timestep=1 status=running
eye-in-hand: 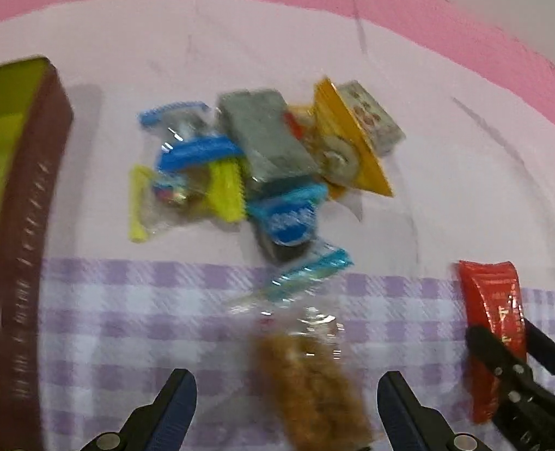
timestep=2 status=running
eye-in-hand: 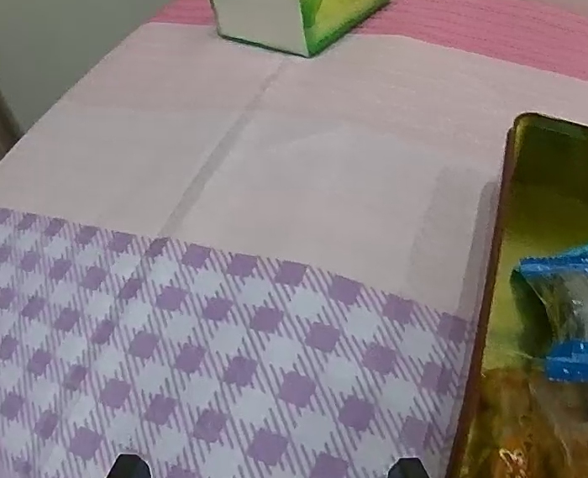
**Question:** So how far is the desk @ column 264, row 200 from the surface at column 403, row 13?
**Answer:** approx 0.261 m

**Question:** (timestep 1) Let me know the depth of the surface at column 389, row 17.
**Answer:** Roughly 0.287 m from the viewpoint.

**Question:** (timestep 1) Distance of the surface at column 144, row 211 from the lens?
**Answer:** Depth: 0.166 m.

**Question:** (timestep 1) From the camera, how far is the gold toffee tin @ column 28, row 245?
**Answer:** Maybe 0.128 m.

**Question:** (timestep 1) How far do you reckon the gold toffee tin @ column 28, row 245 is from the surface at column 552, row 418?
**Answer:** 0.267 m or so.

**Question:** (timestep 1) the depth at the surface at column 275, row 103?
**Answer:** That's 0.179 m.

